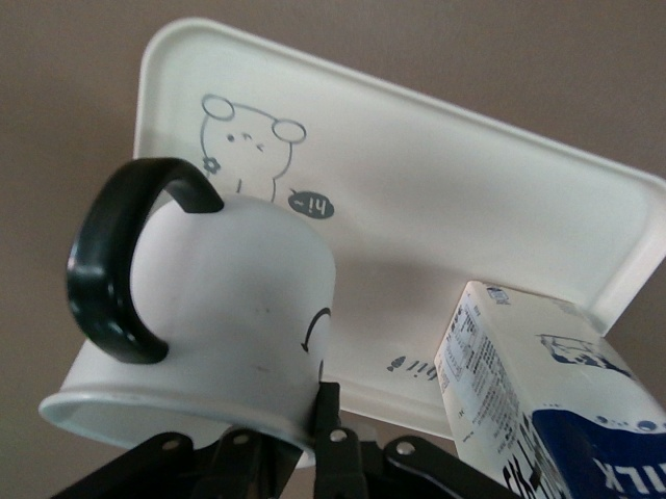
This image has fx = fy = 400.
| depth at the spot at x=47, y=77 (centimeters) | 22.6 |
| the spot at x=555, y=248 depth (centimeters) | 24.7 |
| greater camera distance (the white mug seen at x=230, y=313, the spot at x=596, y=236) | spot at x=596, y=236 |
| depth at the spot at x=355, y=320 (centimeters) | 27.9 |
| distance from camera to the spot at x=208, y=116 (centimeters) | 22.7 |
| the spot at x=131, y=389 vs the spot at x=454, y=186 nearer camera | spot at x=131, y=389 |
